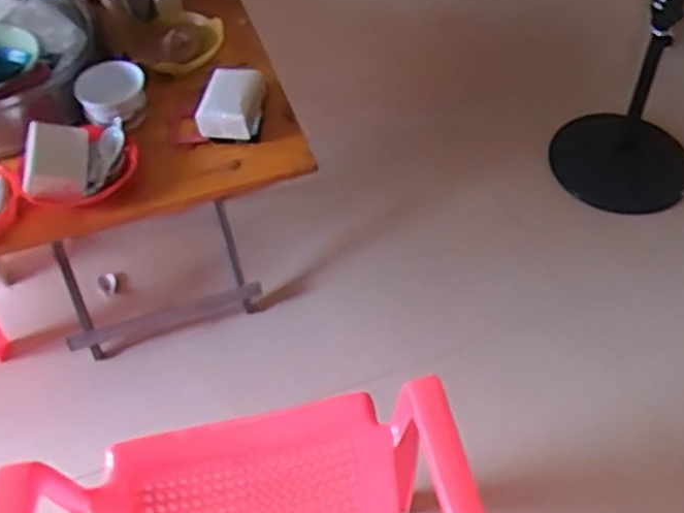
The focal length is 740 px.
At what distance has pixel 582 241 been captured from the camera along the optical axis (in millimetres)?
1959

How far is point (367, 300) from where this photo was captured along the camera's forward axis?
1796 millimetres

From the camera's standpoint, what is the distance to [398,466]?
43.35 inches

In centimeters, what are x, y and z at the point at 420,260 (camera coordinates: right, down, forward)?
(19.8, 1.0, 184.3)

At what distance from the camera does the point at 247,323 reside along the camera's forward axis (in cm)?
176.4

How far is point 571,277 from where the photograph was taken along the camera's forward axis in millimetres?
1919

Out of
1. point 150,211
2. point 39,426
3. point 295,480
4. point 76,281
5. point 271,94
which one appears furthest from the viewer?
point 76,281

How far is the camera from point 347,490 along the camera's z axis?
110.4 cm

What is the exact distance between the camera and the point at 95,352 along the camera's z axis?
1716mm

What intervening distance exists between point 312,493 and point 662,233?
127.3 centimetres

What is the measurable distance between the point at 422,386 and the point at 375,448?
171 millimetres

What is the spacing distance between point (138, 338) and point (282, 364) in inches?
12.95

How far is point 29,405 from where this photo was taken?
171.2cm

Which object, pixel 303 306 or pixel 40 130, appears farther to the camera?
pixel 303 306

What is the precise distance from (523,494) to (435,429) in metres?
0.64

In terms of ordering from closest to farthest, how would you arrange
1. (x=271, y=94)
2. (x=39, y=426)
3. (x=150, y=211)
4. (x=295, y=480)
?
(x=295, y=480) < (x=150, y=211) < (x=271, y=94) < (x=39, y=426)

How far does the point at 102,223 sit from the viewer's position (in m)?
1.29

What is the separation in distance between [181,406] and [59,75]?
2.491 feet

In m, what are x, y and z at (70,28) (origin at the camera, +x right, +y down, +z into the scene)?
(-0.530, -0.449, 1.480)

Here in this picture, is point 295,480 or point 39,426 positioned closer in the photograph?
point 295,480

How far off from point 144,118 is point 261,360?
63.4 centimetres

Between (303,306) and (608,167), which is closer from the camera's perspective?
(303,306)

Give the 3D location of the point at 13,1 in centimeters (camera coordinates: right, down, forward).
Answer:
(-63.3, -49.5, 146.6)
